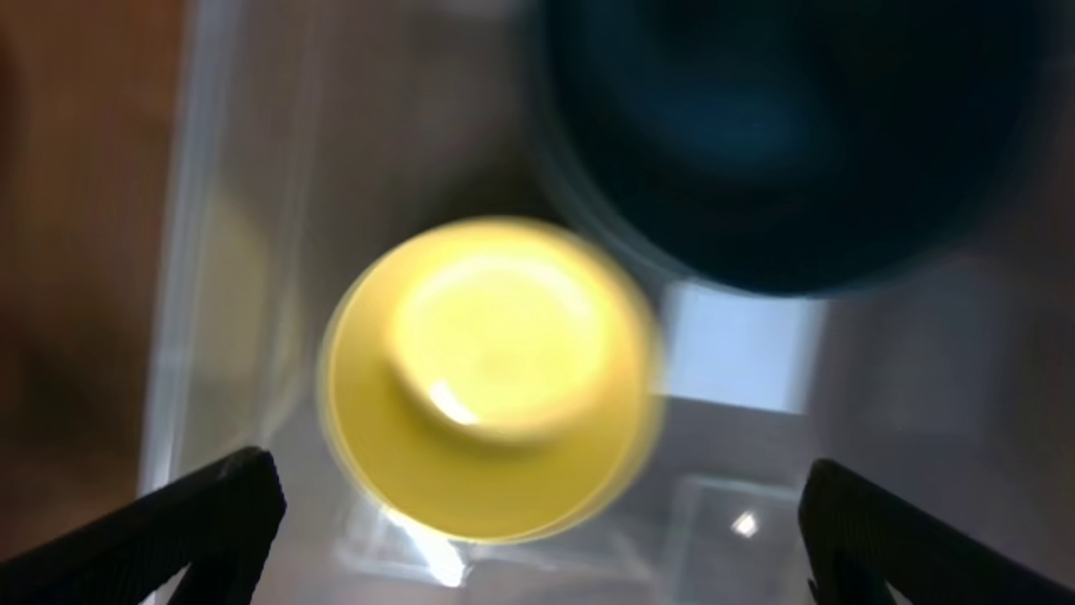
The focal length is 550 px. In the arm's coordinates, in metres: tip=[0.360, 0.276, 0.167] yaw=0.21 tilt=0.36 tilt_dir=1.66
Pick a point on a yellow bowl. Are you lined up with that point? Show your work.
Yellow bowl: pixel (487, 372)
Going straight down, the gripper lands at: (518, 356)
Gap right in the picture ≈ -0.014 m
Gap up in the picture ≈ -0.007 m
Picture right, in the arm's axes = (cos(yaw), sin(yaw)) = (cos(0.21), sin(0.21)) = (0.978, 0.208)
Picture up, in the arm's axes = (-sin(yaw), cos(yaw)) = (-0.208, 0.978)
Move = gap right × picture right + gap up × picture up = -0.014 × (0.978, 0.208) + (-0.007) × (-0.208, 0.978) = (-0.012, -0.010) m
New position = tip + move = (0.360, 0.276) + (-0.012, -0.010) = (0.348, 0.266) m
Length of the move = √((-0.012)² + (-0.010)²) = 0.016 m
Lined up (within 0.02 m)? 0.016 < 0.02, so yes
